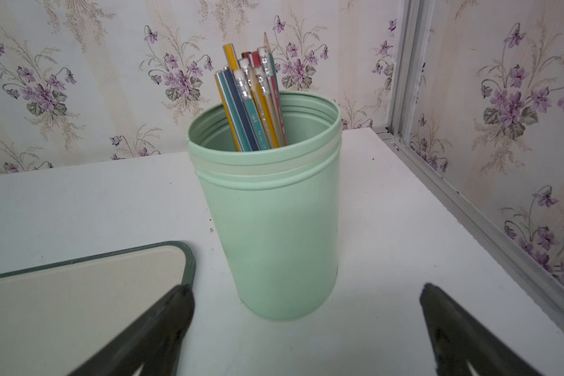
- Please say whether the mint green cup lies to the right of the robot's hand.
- no
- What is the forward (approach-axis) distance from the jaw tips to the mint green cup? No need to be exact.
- 0.05 m
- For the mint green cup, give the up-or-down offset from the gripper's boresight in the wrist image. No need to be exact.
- 0.01 m up
